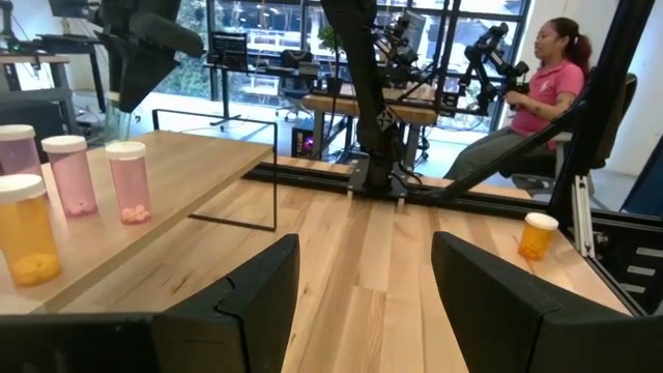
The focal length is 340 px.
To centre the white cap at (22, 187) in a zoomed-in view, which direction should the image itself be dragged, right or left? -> right
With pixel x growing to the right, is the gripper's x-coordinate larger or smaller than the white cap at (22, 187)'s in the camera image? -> larger
